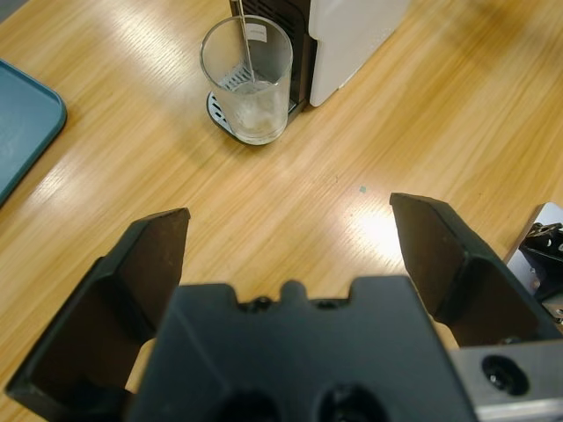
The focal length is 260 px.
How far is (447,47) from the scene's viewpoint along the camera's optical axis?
0.336 m

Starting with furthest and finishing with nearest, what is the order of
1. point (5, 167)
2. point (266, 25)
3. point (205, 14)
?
point (205, 14), point (5, 167), point (266, 25)

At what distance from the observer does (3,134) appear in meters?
0.297

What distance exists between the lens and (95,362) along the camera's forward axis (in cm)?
6.7

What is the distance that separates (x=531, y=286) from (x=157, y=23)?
542 millimetres

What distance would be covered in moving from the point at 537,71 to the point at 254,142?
0.390 m

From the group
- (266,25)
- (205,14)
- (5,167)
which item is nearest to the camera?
(266,25)

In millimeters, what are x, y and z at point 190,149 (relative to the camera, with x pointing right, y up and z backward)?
(-112, 91, -302)

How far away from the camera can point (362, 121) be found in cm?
31.3

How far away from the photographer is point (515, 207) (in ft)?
0.977

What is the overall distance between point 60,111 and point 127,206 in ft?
0.457

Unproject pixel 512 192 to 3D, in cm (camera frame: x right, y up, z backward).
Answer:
(26.2, 4.1, -30.1)

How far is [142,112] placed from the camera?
30.9 centimetres

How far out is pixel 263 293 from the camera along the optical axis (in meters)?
0.274

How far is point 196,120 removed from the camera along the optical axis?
1.013ft

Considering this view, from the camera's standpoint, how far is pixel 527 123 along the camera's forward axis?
318 millimetres

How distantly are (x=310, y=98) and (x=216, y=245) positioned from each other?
19.4 centimetres

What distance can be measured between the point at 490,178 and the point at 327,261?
0.712 feet

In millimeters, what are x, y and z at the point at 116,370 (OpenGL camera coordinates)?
(-49, -41, -75)

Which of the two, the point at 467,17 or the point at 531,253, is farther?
the point at 467,17

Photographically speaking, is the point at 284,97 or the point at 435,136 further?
the point at 435,136

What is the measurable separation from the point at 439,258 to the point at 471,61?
1.265 feet

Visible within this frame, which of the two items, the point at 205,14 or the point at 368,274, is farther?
the point at 205,14
